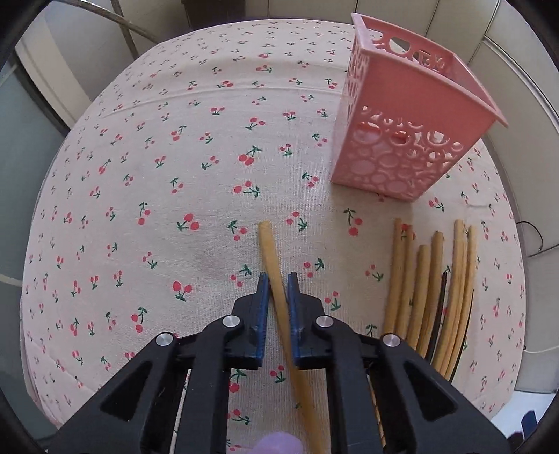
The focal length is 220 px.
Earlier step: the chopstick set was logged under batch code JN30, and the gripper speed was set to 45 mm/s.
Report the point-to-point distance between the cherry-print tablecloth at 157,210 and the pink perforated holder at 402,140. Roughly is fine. The actual distance between the cherry-print tablecloth at 157,210 and the pink perforated holder at 402,140 is close to 16 cm.
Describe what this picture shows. A black gripper reaches over a table with a red cherry pattern, where one chopstick lies apart from a group of others near a pink container.
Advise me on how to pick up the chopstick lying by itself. Close the fingers gently across its thin shaft near the middle, so it doesn't roll or tilt.
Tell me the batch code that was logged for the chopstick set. Batch code JN30.
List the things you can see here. A pink holder with holes, several chopsticks, a cherry-patterned table surface and black gripper fingers.
